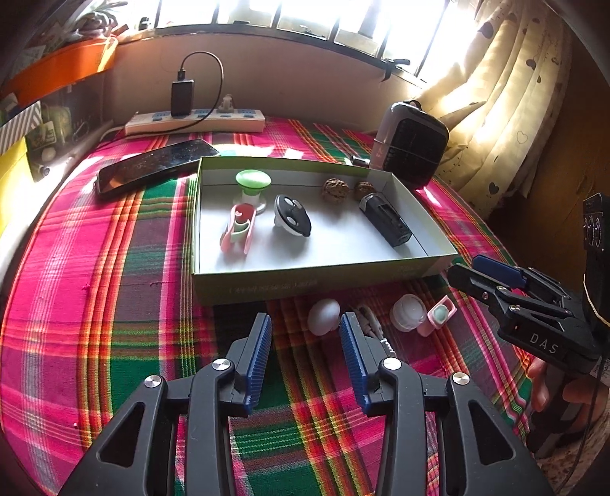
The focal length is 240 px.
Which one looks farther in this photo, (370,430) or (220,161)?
(220,161)

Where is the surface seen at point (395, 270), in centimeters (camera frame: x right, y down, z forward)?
(7.5, 0.9, 18.3)

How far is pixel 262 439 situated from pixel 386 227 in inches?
8.72

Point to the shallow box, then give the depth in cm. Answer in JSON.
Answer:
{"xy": [324, 275], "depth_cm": 15.5}

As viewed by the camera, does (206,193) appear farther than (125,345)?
Yes

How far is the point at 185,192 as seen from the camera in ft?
0.711

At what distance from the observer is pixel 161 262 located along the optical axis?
0.159 m

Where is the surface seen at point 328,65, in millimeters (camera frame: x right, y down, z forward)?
(56, -461, 418)

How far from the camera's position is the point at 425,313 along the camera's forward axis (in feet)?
0.552

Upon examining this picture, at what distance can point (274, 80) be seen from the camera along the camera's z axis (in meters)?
0.425

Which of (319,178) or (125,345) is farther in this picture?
(319,178)

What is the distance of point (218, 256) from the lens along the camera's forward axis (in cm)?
17.4

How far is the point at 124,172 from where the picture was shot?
7.96 inches

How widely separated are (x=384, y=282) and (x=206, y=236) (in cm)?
15.5

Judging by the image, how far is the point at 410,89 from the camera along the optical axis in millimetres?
488

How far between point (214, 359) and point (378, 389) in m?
0.100

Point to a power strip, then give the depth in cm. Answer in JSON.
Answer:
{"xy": [230, 123], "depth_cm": 33.9}

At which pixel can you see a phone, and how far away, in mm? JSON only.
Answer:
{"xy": [153, 168], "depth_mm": 216}

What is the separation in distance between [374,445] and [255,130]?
1.472 feet

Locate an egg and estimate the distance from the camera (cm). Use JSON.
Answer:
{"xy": [324, 316], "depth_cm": 14.1}

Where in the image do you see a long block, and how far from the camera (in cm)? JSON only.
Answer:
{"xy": [385, 219], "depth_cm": 23.9}

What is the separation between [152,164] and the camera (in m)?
0.221

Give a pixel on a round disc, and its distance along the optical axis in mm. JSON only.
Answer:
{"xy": [292, 219], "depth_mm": 196}
